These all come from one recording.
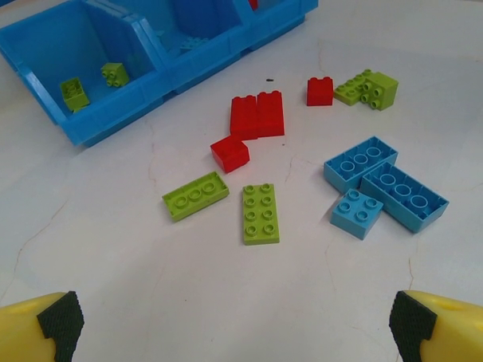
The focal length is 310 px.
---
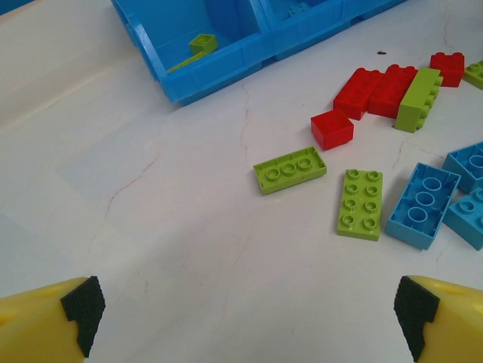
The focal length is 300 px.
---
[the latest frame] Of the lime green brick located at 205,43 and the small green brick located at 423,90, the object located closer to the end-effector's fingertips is the small green brick.
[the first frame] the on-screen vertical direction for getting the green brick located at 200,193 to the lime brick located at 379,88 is up
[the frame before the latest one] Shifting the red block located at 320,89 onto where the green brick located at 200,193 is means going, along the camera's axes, 14.3 centimetres left, 12.8 centimetres down and 6.9 centimetres back.
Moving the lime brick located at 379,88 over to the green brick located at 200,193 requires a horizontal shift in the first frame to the left.
